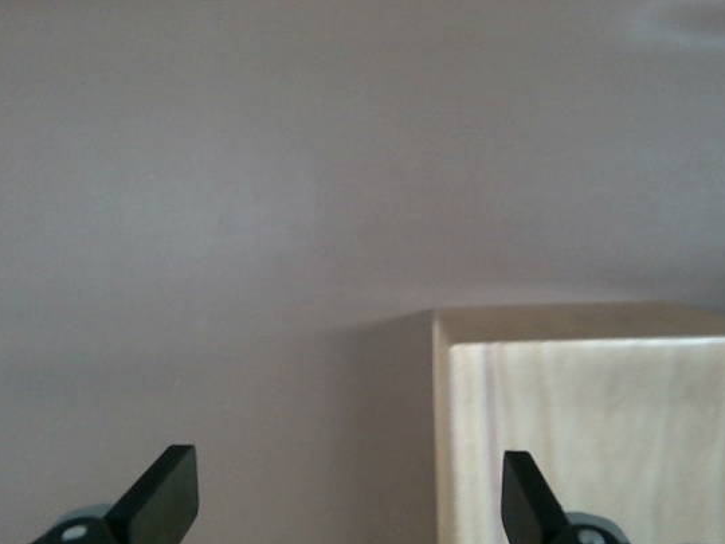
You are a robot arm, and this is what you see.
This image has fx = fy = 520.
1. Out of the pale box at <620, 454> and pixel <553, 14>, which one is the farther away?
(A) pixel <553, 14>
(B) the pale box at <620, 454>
A
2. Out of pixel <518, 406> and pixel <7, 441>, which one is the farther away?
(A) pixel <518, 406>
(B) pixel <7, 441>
B
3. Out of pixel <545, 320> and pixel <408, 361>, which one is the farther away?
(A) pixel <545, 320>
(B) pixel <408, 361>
B
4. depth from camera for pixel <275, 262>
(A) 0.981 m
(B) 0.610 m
B
